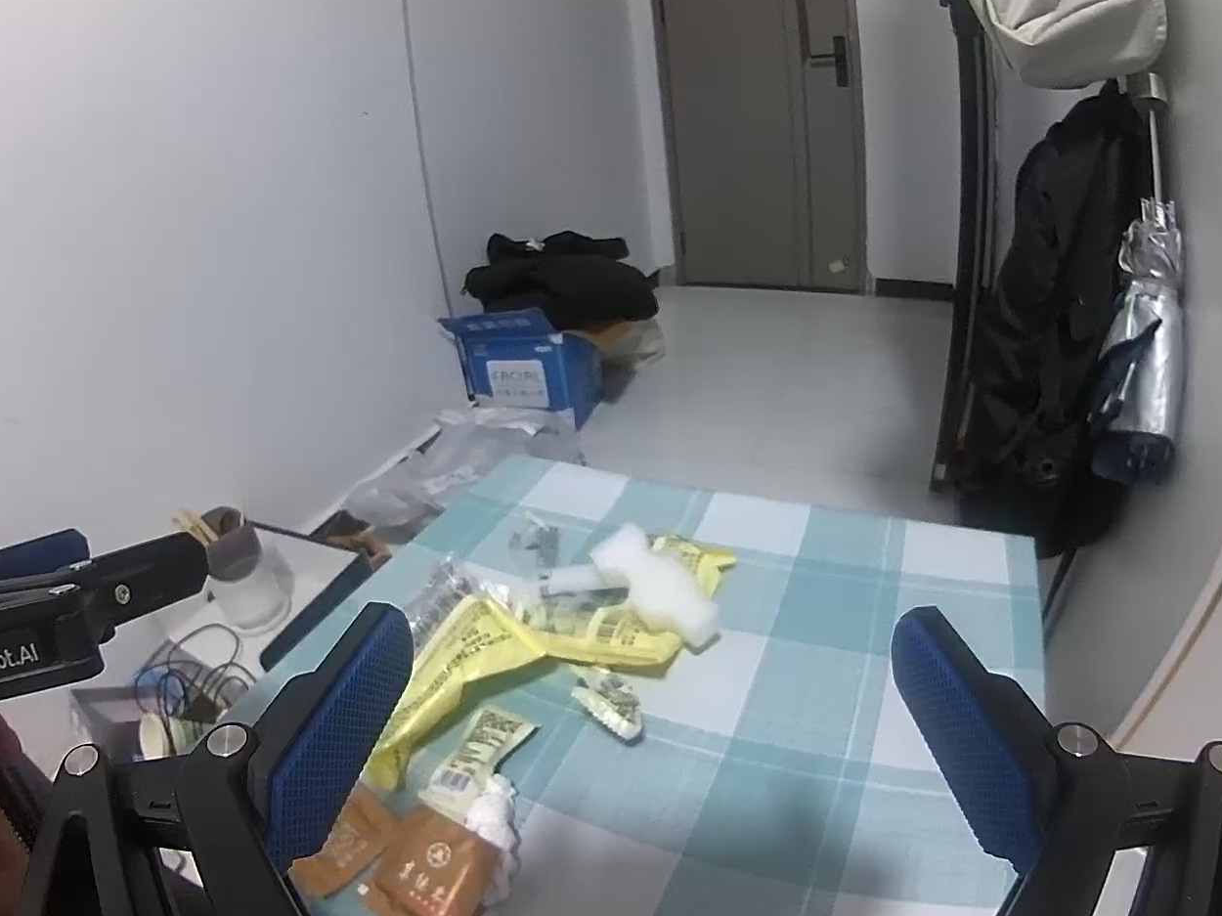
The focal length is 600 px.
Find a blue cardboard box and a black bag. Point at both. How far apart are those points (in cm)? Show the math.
Blue cardboard box: pixel (517, 362), depth: about 137.8 cm
Black bag: pixel (1022, 471), depth: about 44.3 cm
Gap in the image plane: about 66.4 cm
Depth gap = 137.8 - 44.3 = 93.5 cm
Straight-line distance = sqrt(gap in the image plane^2 + depth gap^2) = sqrt(66.4^2 + 93.5^2) = 114.7 cm
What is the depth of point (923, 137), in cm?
193.8
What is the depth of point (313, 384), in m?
1.013
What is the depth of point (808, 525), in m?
0.404
